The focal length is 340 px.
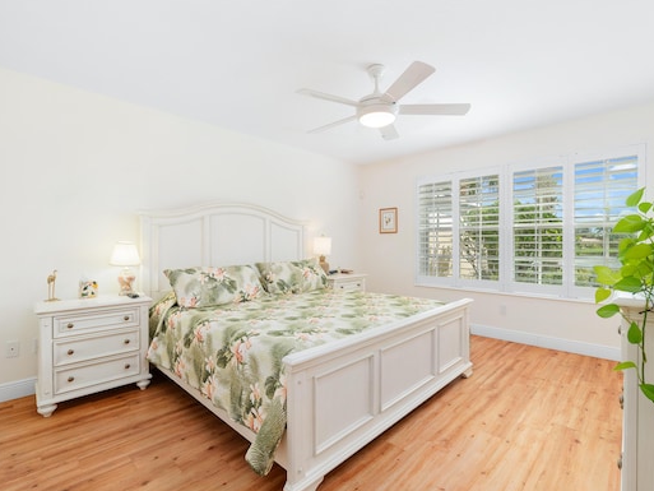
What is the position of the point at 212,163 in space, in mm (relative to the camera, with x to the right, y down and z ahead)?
(-1256, -893, 3671)

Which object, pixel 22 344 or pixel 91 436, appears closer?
pixel 91 436

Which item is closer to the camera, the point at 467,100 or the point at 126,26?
the point at 126,26

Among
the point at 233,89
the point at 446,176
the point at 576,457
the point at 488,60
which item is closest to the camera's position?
the point at 576,457

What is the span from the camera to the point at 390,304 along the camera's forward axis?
9.49 ft

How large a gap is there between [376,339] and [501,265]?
2796mm

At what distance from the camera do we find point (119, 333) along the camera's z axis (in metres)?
2.62

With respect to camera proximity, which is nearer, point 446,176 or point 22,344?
point 22,344

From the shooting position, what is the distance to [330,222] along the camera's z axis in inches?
199

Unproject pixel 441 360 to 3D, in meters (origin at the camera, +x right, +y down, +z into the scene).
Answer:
(0.90, 0.90, 2.69)

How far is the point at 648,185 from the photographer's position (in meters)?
3.21

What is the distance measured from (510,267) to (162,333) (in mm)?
3797

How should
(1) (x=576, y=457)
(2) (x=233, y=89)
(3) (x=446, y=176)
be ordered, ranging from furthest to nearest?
1. (3) (x=446, y=176)
2. (2) (x=233, y=89)
3. (1) (x=576, y=457)

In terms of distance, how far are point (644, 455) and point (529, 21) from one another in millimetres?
2165

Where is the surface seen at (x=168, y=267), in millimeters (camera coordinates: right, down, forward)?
(-1538, 209, 3268)

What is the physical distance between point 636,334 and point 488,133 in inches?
139

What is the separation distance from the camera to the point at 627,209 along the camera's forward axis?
336 centimetres

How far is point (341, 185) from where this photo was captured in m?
5.21

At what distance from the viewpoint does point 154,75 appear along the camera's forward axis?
2606mm

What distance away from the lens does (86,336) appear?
2.46 metres

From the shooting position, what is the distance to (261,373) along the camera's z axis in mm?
1747

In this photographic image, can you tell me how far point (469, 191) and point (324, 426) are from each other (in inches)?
142

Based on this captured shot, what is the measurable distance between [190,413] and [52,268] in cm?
163
